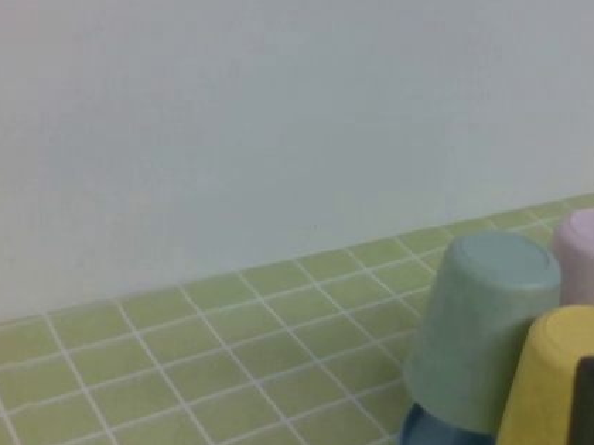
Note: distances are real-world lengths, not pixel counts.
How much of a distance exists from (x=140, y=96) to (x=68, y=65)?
5.4 cm

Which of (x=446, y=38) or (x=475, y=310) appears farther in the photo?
(x=446, y=38)

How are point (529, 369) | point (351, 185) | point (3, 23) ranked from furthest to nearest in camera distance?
point (351, 185)
point (3, 23)
point (529, 369)

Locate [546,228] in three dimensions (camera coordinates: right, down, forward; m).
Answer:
(0.230, 0.005, 0.791)

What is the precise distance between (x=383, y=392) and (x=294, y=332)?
0.088 m

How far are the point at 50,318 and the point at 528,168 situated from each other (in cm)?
44.7

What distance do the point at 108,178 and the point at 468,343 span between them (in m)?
0.297

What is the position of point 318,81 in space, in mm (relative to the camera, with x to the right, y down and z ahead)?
(17, -107, 647)

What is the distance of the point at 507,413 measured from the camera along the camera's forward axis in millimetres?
396

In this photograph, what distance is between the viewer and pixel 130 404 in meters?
0.556

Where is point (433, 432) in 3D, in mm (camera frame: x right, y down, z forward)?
(82, 126, 519)

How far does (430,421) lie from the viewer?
52.9cm

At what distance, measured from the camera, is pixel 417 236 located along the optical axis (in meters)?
0.769

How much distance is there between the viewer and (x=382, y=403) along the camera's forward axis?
56.4 cm

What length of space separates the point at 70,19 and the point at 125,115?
0.252ft

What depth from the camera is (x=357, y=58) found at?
0.653 metres

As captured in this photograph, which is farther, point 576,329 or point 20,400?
point 20,400

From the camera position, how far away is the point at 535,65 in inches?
29.23

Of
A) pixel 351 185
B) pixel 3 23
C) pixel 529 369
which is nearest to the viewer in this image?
pixel 529 369

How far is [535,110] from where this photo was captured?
0.769 m

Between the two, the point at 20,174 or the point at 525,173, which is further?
the point at 525,173

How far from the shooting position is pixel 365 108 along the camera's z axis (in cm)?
67.9

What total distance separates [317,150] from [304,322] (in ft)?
0.450
